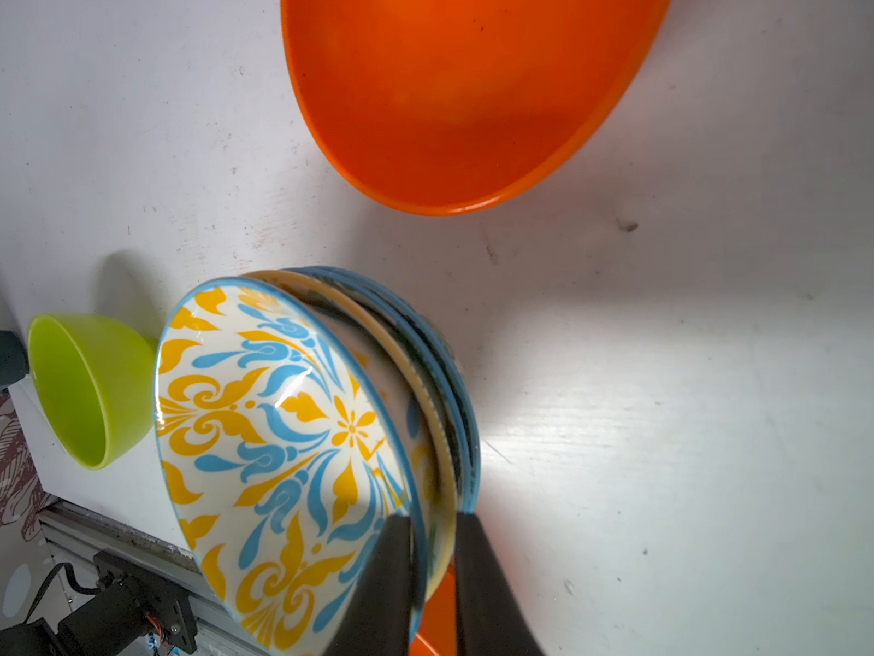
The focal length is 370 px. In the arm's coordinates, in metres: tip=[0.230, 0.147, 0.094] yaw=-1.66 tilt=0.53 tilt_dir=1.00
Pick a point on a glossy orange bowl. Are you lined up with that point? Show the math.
Glossy orange bowl: pixel (452, 97)
Going straight down, the gripper lands at: (431, 534)
Offset right in the picture ≈ -0.027 m (as if seen from straight overhead; perspective puts the point's pixel right of the landing spot)
Offset up in the picture ≈ 0.118 m
Picture right, in the arm's axes = (cos(yaw), sin(yaw)) = (cos(-1.66), sin(-1.66)) = (-0.089, -0.996)
Picture up, in the arm's axes = (-sin(yaw), cos(yaw)) = (0.996, -0.089)
Move = offset right × picture right + offset up × picture up = -0.027 × (-0.089, -0.996) + 0.118 × (0.996, -0.089) = (0.120, 0.016) m
Target = tip + move = (0.230, 0.147) + (0.120, 0.016) = (0.350, 0.163) m
Length of the move = √(0.120² + 0.016²) = 0.121 m
Lined up (within 0.02 m)? 0.121 ≥ 0.02, so no
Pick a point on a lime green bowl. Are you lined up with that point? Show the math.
Lime green bowl: pixel (92, 358)
Going straight down, the gripper lands at: (431, 534)
Offset right in the picture ≈ -0.265 m
Offset up in the picture ≈ -0.005 m (as if seen from straight overhead; perspective puts the point's pixel above the landing spot)
Picture right, in the arm's axes = (cos(yaw), sin(yaw)) = (cos(-1.66), sin(-1.66)) = (-0.089, -0.996)
Picture up, in the arm's axes = (-sin(yaw), cos(yaw)) = (0.996, -0.089)
Move = offset right × picture right + offset up × picture up = -0.265 × (-0.089, -0.996) + (-0.005) × (0.996, -0.089) = (0.019, 0.264) m
Target = tip + move = (0.230, 0.147) + (0.019, 0.264) = (0.249, 0.411) m
Length of the move = √(0.019² + 0.264²) = 0.265 m
Lined up (within 0.02 m)? 0.265 ≥ 0.02, so no
